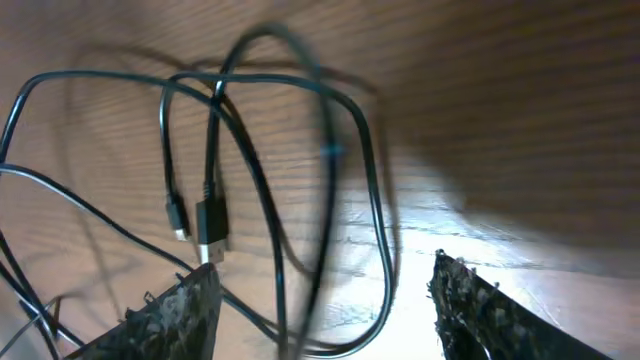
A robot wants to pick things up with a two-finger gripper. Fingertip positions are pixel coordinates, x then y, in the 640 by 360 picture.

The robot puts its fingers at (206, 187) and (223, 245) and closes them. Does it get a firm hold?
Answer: No

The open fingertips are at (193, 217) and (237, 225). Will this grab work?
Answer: Yes

